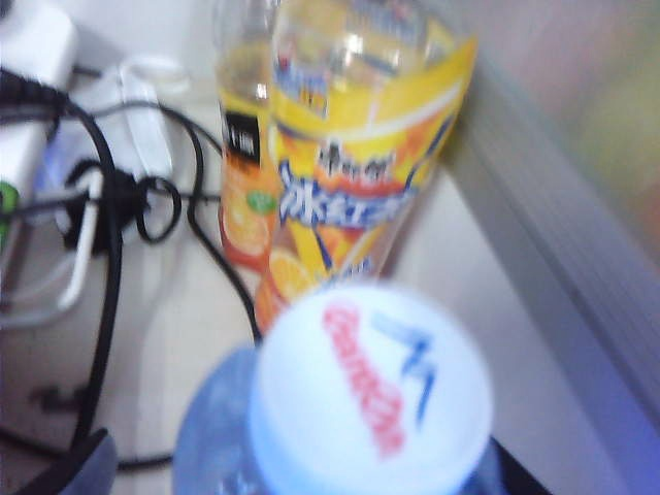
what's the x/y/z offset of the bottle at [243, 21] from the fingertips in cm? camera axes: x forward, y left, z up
[12.1, 3.3, 14.1]
